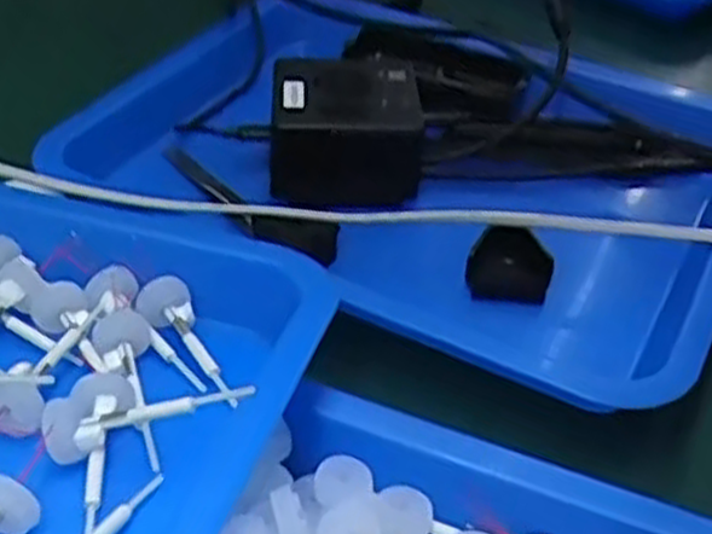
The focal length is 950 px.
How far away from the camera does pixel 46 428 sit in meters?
0.296

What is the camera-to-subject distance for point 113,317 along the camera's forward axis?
1.170 ft

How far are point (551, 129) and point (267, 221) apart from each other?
0.587 ft

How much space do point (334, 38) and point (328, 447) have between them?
32.2 centimetres

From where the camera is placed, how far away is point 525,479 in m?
0.332

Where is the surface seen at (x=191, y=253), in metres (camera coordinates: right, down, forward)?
(-0.065, -0.005, 0.373)

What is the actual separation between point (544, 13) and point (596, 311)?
0.187 m

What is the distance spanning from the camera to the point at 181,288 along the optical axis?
37.1 cm

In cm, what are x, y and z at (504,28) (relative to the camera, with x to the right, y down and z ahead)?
(9.2, -14.9, 59.5)

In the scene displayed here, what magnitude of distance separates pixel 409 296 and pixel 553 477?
0.141 meters

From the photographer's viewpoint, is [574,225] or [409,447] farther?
[574,225]

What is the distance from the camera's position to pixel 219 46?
2.040 ft

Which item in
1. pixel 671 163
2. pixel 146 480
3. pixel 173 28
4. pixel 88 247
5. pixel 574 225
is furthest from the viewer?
pixel 173 28

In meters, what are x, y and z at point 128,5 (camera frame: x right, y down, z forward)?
(-0.168, -0.193, 0.698)

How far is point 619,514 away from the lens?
32.4 centimetres

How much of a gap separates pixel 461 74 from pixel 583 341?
0.186m

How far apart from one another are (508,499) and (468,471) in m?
0.016

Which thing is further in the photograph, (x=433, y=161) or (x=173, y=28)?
(x=173, y=28)

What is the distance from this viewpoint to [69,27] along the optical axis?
2.352 ft

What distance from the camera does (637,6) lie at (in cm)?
70.0

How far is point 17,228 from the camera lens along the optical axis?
1.271ft

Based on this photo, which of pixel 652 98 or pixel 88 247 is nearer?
pixel 88 247

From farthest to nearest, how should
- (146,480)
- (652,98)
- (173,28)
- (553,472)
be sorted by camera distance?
1. (173,28)
2. (652,98)
3. (553,472)
4. (146,480)
